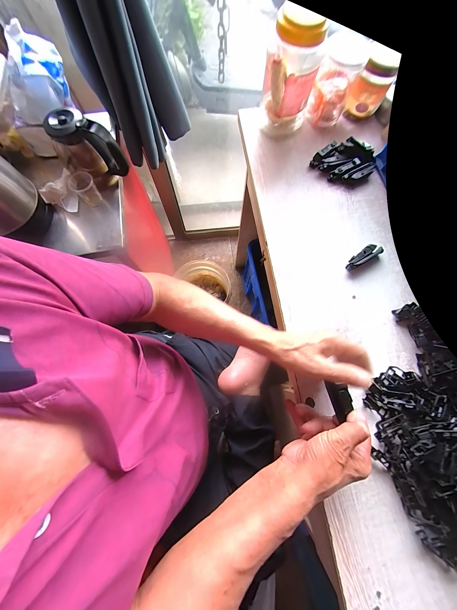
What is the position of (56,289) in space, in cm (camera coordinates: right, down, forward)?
(-16.2, -1.4, 20.1)

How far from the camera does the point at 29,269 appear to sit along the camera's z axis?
18.3 centimetres

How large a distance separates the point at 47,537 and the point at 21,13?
1101 millimetres

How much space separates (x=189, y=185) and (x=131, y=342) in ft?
3.841

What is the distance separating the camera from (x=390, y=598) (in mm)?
278

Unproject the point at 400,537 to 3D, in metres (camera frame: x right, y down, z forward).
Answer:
(0.239, 0.322, 0.295)

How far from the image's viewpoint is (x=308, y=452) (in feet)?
0.838

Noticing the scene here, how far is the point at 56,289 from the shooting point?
20.1 cm

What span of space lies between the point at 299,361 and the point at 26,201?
618 mm

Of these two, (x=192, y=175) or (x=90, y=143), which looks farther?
(x=192, y=175)

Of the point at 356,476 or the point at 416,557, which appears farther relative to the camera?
the point at 416,557

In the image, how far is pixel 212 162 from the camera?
3.570 feet

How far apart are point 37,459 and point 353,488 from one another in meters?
0.389

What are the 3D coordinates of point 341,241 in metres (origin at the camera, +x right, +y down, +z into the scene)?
(0.219, -0.123, 0.415)

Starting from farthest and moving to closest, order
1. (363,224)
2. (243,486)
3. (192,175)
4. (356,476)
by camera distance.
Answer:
(192,175) > (363,224) > (243,486) > (356,476)

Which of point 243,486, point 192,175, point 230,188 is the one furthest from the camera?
point 230,188

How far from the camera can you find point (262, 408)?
506mm

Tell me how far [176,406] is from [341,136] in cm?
68.1

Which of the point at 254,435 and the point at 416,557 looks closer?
the point at 416,557

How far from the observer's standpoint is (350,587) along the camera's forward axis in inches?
10.97

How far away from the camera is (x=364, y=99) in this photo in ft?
1.483

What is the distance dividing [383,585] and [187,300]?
0.467 meters

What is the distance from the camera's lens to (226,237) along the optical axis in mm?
1263
